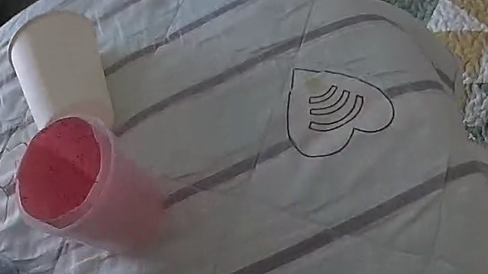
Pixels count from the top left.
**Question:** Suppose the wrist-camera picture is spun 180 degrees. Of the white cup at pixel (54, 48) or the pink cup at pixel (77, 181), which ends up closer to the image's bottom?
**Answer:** the white cup

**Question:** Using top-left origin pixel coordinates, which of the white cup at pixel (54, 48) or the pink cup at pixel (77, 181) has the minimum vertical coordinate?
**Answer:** the white cup

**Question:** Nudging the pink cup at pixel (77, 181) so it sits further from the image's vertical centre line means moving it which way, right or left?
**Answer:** left

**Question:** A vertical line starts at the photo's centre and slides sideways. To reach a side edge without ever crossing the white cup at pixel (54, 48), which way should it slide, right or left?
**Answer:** right

